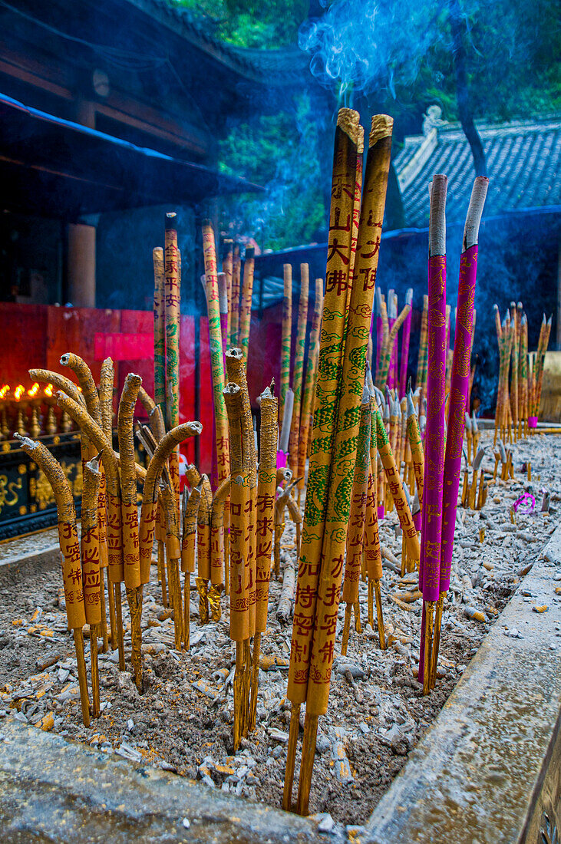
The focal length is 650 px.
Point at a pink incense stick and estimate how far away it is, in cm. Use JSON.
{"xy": [435, 410], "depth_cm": 66.1}
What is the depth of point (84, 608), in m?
0.650
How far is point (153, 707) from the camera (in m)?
0.690
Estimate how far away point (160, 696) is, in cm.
71.1
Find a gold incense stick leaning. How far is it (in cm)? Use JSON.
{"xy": [343, 444], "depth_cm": 51.5}
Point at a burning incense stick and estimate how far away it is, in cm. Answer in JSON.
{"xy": [323, 423], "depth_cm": 51.7}
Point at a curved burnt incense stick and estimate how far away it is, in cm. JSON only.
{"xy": [67, 555], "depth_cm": 62.4}
